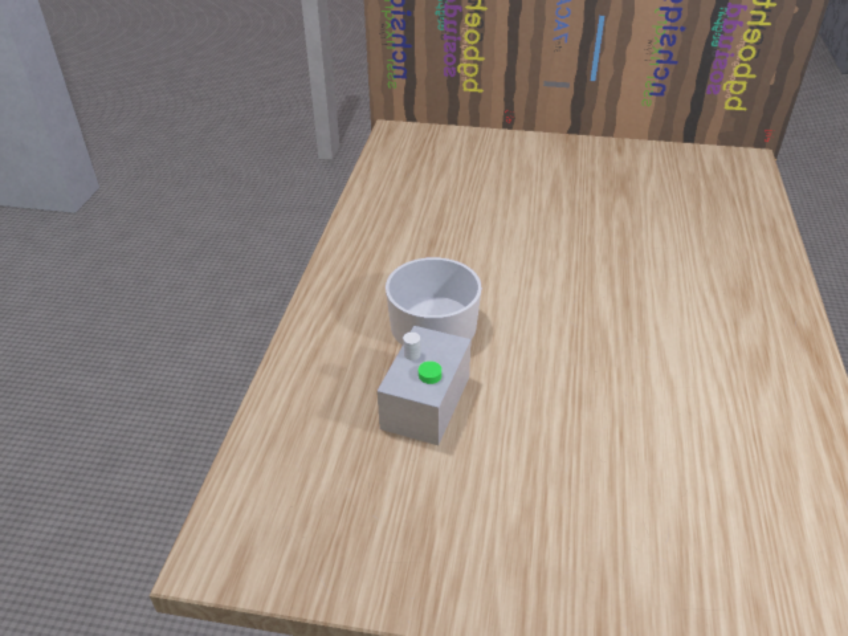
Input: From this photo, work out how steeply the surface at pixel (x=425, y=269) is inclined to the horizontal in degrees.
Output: 87
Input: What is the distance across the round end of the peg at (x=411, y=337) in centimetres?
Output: 1.6
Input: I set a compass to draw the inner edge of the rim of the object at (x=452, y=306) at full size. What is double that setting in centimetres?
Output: 9.6
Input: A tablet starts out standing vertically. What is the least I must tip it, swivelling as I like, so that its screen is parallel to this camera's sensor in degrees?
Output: 41
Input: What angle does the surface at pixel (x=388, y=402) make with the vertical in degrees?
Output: 0
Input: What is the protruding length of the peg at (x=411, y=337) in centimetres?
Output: 2.2
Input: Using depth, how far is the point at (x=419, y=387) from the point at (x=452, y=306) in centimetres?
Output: 18.7
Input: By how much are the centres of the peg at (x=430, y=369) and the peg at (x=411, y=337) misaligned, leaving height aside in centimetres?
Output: 3.4
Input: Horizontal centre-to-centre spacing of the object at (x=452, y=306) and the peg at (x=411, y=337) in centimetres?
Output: 10.7
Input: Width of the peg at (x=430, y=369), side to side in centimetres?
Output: 2.2
